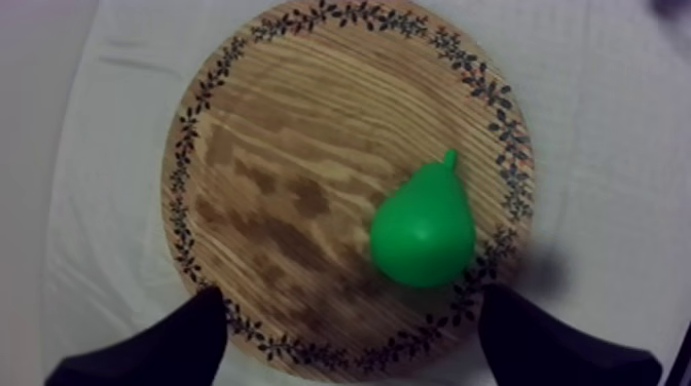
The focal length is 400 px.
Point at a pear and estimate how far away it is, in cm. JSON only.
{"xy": [422, 231], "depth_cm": 23.1}
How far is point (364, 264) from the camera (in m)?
0.307
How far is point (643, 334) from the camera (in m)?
0.232
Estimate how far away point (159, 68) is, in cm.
39.8
